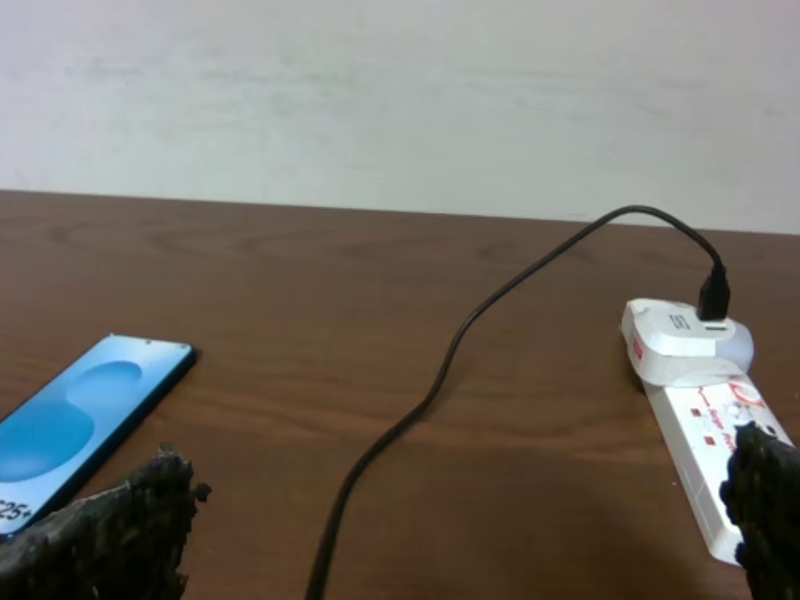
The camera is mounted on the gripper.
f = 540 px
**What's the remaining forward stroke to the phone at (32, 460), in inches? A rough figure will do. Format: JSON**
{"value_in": 6}

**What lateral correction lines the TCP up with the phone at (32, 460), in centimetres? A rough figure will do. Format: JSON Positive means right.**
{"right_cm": -22}

